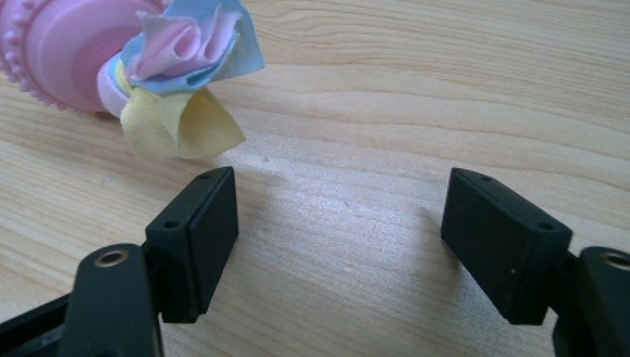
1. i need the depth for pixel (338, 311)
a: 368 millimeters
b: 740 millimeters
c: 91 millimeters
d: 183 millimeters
c
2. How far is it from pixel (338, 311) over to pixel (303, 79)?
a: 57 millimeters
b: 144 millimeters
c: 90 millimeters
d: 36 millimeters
c
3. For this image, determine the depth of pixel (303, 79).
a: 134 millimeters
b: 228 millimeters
a
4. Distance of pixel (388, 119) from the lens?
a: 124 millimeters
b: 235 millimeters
a
